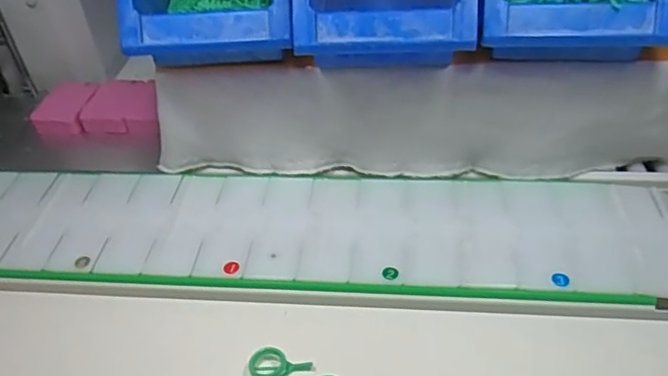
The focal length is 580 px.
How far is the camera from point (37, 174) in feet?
1.711

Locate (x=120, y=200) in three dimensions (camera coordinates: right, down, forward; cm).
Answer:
(-18.0, 1.1, 48.6)

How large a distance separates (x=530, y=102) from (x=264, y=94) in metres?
0.204

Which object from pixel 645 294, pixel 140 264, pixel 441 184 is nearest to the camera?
pixel 645 294

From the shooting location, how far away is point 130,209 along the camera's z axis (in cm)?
47.6

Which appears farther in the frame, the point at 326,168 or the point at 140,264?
the point at 326,168

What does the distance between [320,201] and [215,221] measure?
8.6 cm

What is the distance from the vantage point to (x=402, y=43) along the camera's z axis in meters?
0.401

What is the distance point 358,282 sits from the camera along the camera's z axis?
0.402 meters

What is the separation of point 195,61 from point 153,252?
0.149 m

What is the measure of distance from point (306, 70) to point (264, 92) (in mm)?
38

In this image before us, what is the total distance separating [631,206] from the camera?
1.459ft

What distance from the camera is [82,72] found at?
64.2 cm

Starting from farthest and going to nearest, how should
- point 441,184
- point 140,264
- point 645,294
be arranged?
point 441,184
point 140,264
point 645,294

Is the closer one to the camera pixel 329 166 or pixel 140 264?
pixel 140 264

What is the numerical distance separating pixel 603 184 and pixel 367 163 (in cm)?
18.9

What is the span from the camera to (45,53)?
0.621m

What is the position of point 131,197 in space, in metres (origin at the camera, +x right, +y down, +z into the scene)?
(-0.172, 0.008, 0.488)

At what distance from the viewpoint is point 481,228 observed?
434 mm

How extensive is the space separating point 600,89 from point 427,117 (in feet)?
0.413

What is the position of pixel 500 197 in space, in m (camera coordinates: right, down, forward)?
(0.131, 0.008, 0.459)

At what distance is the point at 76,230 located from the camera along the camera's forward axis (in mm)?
461

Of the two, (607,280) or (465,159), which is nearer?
(607,280)
